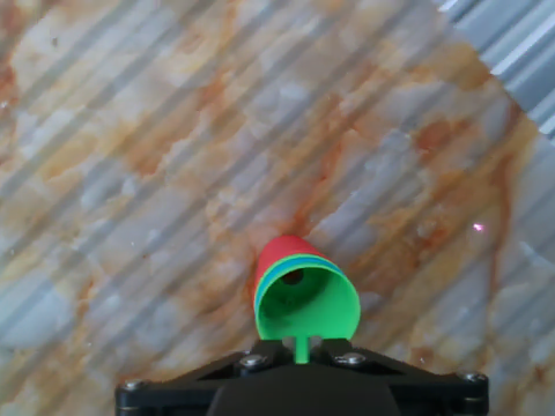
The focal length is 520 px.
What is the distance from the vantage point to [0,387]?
1.612ft

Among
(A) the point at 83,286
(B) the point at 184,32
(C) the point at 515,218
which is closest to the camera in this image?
(B) the point at 184,32

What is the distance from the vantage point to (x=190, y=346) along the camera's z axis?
0.503 m

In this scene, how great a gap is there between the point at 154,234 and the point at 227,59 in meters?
0.166

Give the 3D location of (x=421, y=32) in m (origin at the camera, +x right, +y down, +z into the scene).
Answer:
(0.129, -0.157, 0.462)

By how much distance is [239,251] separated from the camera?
488 mm

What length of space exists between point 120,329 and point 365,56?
33.3 cm

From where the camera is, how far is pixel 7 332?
0.480 metres

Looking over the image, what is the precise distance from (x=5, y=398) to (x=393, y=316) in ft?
1.212

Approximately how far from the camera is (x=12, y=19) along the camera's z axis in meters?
0.425

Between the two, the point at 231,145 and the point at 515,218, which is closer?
the point at 231,145

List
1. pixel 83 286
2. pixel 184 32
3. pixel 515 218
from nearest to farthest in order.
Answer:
pixel 184 32 < pixel 83 286 < pixel 515 218

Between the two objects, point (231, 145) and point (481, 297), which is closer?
point (231, 145)

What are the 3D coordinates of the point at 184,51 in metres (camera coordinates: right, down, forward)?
(-0.078, -0.131, 0.444)

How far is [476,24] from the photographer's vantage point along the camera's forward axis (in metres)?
0.467

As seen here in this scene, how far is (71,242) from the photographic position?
0.469 m

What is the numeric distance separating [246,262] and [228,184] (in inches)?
3.01

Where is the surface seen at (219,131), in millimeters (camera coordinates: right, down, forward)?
(-51, -67, 461)

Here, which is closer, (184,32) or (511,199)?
(184,32)

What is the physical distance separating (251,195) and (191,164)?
6.0 centimetres

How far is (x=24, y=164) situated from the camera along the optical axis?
1.477ft

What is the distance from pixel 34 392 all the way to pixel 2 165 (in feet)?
0.683

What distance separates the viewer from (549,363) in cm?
55.5
